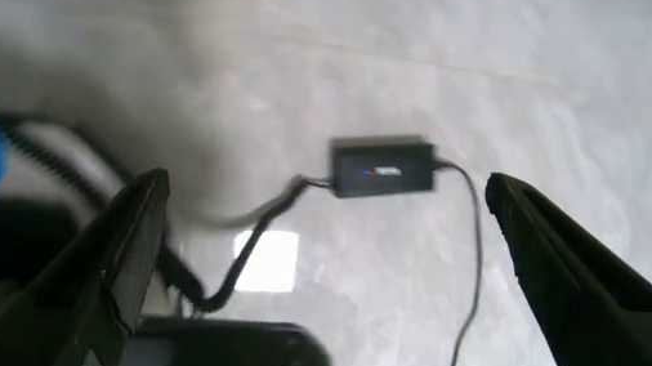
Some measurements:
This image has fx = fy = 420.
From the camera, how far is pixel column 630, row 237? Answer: Pixel column 630, row 237 sits about 41.8 inches away.
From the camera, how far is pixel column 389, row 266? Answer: Pixel column 389, row 266 sits about 34.7 inches away.
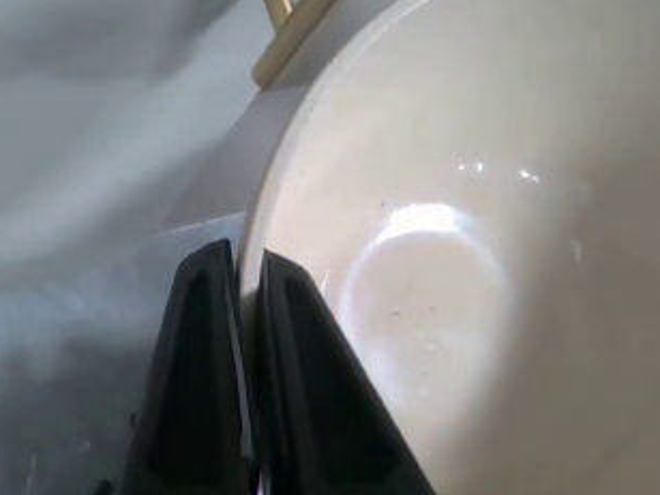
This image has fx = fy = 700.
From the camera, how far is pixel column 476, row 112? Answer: Pixel column 476, row 112 sits about 8.2 inches away.
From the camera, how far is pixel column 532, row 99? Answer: Pixel column 532, row 99 sits about 8.3 inches away.
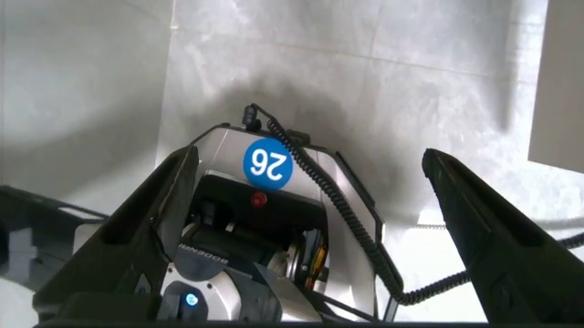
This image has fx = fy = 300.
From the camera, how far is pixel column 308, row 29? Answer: Pixel column 308, row 29 sits about 28.4 inches away.
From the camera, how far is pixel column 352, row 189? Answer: Pixel column 352, row 189 sits about 19.9 inches away.
